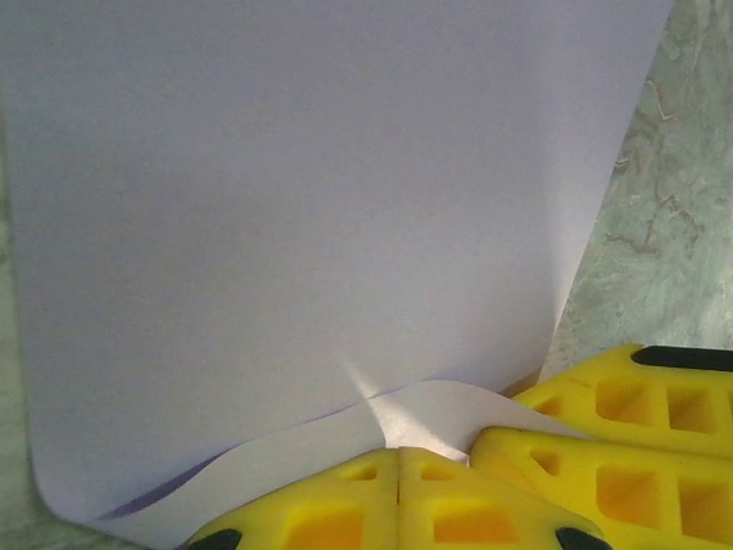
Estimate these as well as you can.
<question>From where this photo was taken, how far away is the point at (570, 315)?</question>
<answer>about 12.6 centimeters</answer>
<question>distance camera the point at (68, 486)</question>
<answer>about 5.3 centimeters</answer>
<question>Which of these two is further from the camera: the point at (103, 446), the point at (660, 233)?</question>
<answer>the point at (660, 233)</answer>
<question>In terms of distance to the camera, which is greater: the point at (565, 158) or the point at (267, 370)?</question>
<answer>the point at (565, 158)</answer>
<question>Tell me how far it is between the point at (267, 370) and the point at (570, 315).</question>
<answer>about 8.8 centimeters</answer>
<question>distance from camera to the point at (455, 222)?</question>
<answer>about 8.4 centimeters</answer>
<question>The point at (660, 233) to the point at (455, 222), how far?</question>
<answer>about 10.5 centimeters</answer>
